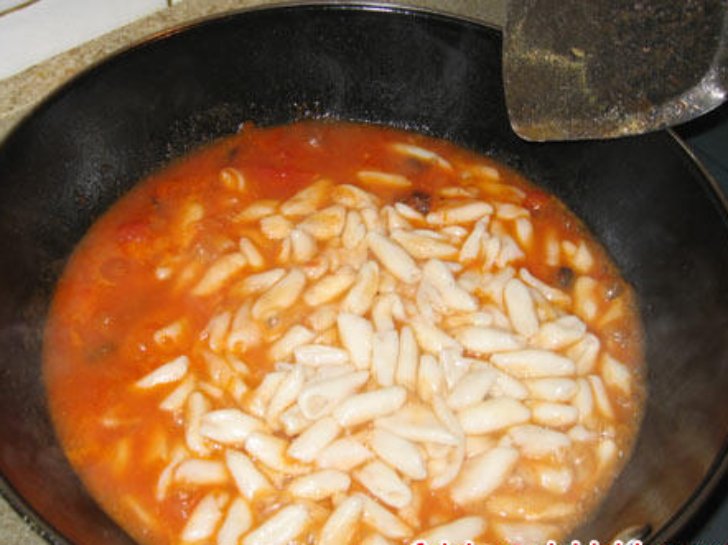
Prompt: How wide is the white pasta at (534, 363), so I know how far to open the claw, in millimeters? Answer in JSON.
Response: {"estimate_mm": 11}

Prompt: I'm wondering how far the white pasta at (534, 363) is from the red broth at (361, 325). (Unit: millimeters) Answer in JSON.
Response: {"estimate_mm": 71}

Prompt: camera to the red broth at (361, 325) distance pls
(Unit: millimeters) Answer in JSON.
Response: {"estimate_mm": 407}

Prompt: Depth to the white pasta at (534, 363), please. (Unit: millimeters) Answer in JSON.
Response: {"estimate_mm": 403}

Prompt: how long is the white pasta at (534, 363)
(Unit: millimeters) Answer in JSON.
Response: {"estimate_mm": 34}

